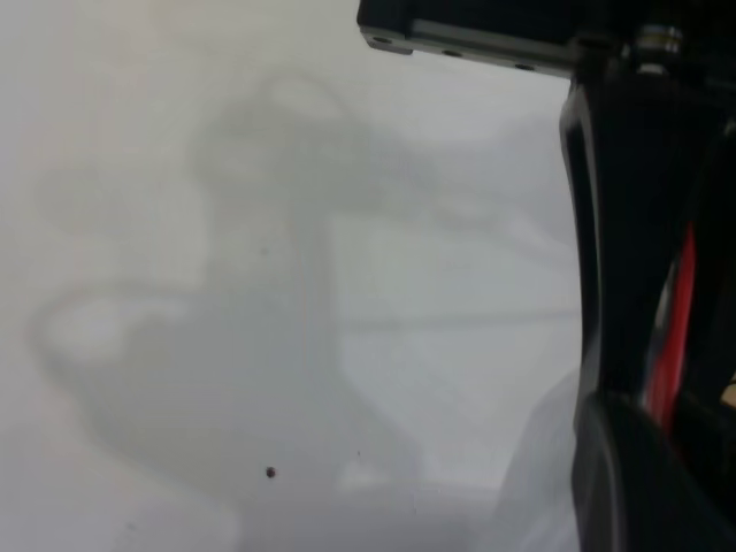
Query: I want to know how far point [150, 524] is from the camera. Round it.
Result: The depth is 11 in.
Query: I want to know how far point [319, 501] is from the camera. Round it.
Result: The depth is 12 in.
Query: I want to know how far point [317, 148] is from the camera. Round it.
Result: The depth is 16 in.
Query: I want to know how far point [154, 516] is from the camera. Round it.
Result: The depth is 11 in.
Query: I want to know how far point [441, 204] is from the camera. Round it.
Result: The depth is 17 in.
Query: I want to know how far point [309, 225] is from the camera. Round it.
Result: The depth is 15 in.
